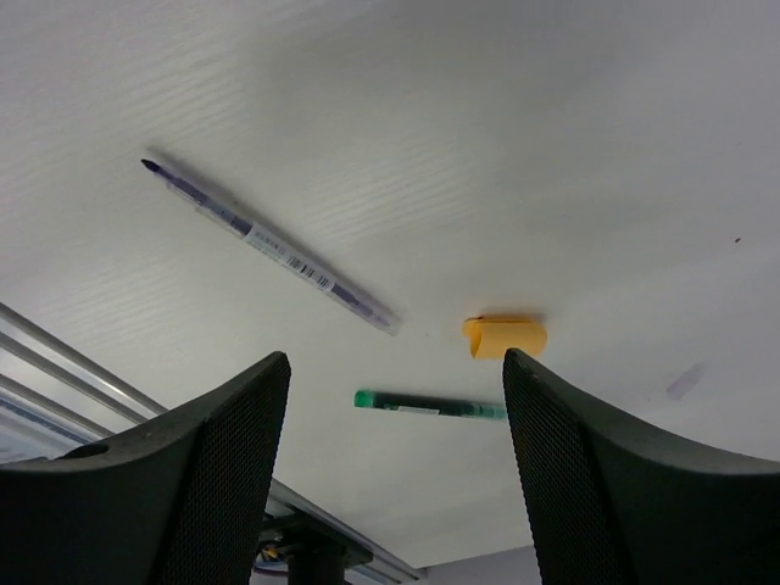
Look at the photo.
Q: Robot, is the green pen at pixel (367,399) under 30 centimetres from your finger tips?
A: yes
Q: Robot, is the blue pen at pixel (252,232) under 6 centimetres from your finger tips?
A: no
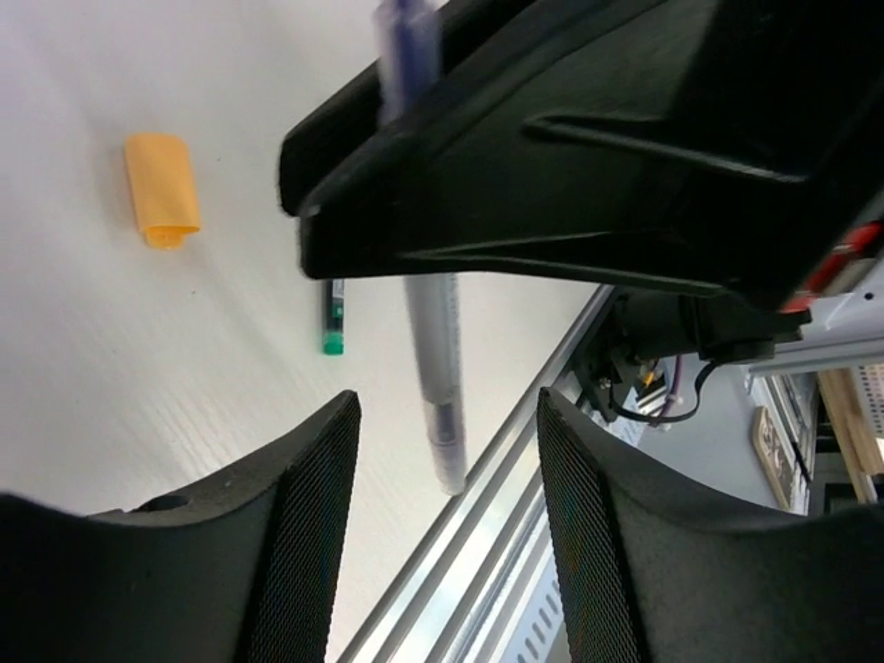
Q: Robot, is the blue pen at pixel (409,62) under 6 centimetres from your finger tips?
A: no
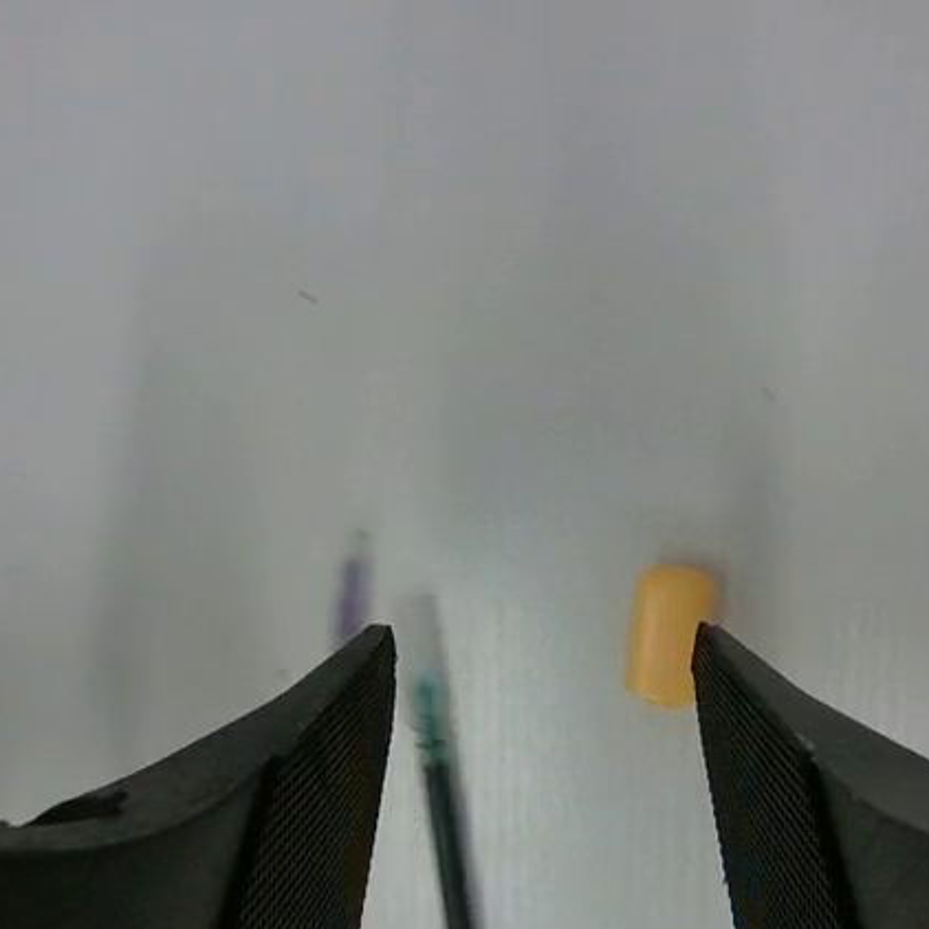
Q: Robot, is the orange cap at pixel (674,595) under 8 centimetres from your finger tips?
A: no
